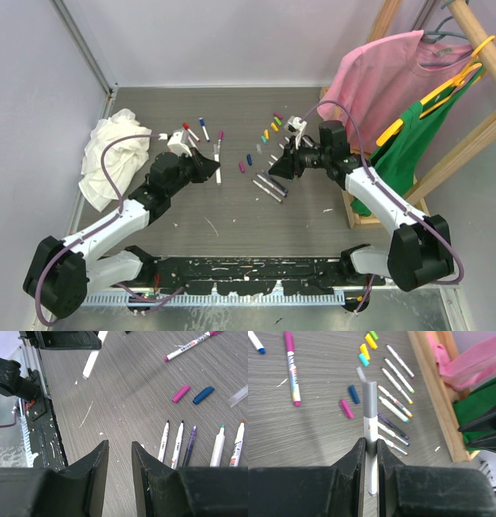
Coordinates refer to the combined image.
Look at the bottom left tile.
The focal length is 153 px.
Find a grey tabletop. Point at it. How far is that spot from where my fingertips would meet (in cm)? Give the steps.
Where the fingertips would meet: at (119, 444), depth ≈ 14.9 cm
Grey tabletop: at (127, 389), depth ≈ 36.8 cm
Ahead = object depth - fingertip depth = 36.8 - 14.9 = 21.9 cm
Right of the fingertips ≈ 1.7 cm
Down from the fingertips ≈ -10.7 cm
Total distance = √(ahead² + right² + down²) = √(21.9² + 1.7² + (-10.7)²) = 24.4 cm
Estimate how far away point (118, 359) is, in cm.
40.6
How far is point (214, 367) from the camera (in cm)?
29.8
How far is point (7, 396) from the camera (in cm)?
44.7
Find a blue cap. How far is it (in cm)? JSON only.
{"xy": [203, 395], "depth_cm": 28.3}
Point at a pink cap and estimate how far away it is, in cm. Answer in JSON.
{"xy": [181, 393], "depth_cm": 30.1}
